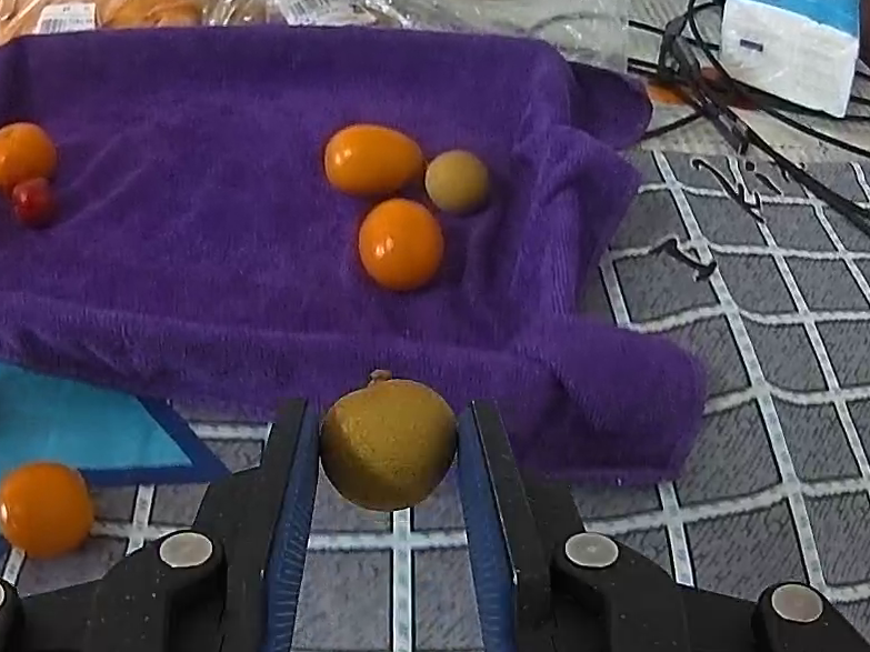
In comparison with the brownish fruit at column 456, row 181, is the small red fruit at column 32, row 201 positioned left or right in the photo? Left.
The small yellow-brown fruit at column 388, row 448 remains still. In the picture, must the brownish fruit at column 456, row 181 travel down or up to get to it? Down.
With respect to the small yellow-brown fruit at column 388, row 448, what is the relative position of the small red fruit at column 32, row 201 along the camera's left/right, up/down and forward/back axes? Left by 6.5 in, up by 2.2 in and forward by 6.8 in.
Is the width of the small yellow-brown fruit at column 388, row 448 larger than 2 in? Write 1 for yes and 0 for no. 0
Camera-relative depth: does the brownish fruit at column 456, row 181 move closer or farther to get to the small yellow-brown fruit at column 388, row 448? Closer.
